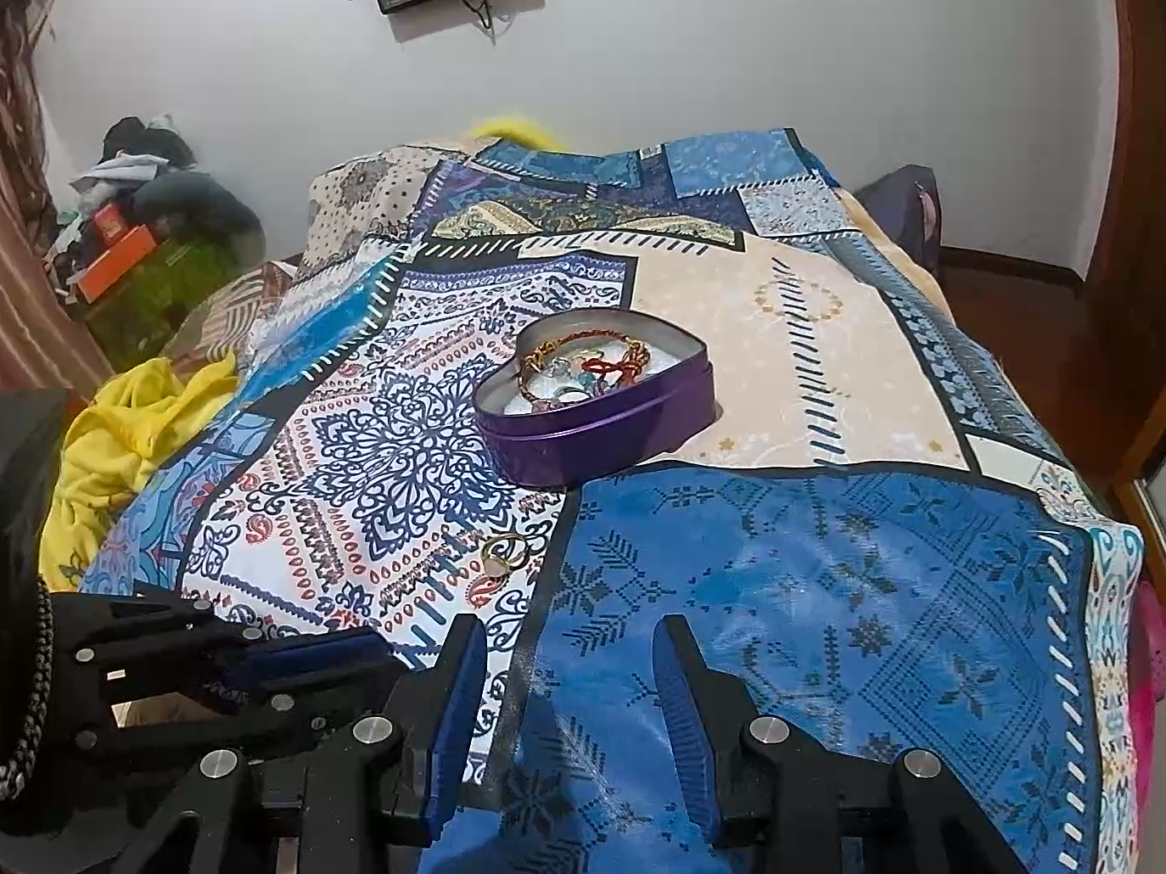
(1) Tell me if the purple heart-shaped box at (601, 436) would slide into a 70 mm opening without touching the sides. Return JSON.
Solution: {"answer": false}
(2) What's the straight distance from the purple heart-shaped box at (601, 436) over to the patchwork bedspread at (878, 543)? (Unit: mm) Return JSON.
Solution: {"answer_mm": 109}
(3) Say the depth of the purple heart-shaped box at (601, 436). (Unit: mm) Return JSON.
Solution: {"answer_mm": 200}
